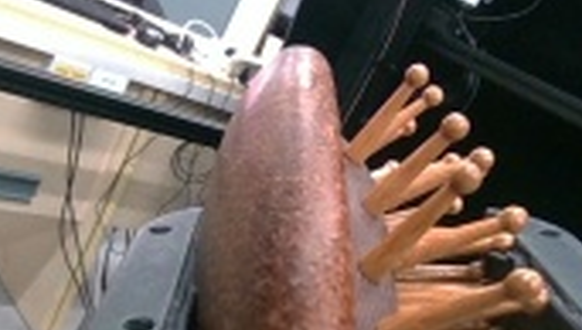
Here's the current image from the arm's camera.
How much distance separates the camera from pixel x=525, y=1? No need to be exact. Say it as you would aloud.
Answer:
five feet
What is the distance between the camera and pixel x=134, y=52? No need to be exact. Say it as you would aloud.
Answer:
five feet
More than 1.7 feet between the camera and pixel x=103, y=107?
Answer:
yes
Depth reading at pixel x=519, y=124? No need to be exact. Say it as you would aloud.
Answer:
five feet
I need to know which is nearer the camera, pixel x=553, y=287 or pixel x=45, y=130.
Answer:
pixel x=553, y=287
